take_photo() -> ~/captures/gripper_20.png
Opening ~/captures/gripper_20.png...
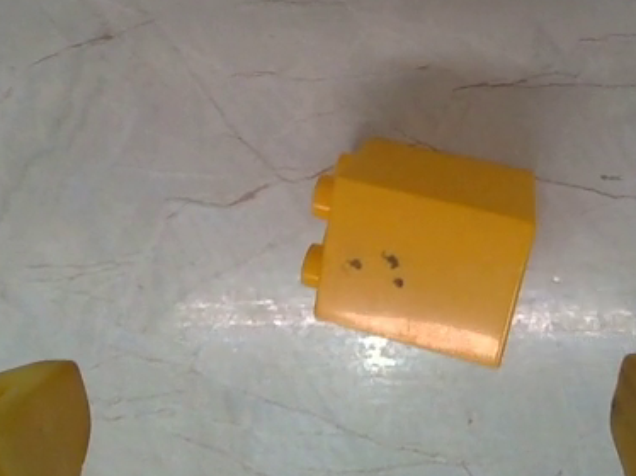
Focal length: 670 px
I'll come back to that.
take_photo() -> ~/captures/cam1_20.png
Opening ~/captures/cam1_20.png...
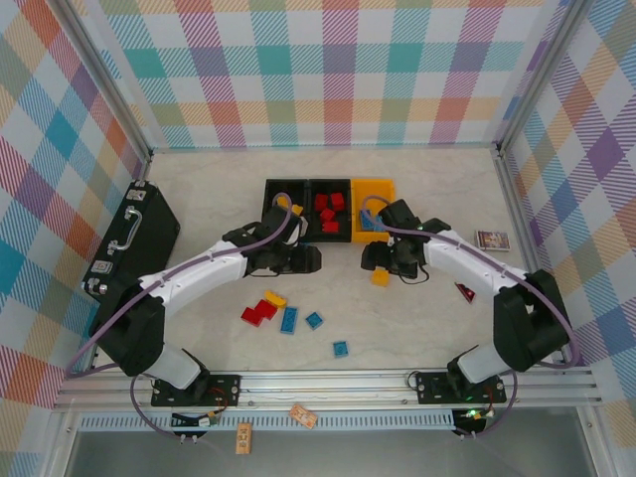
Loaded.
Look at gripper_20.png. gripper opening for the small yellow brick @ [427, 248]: 3.8 centimeters
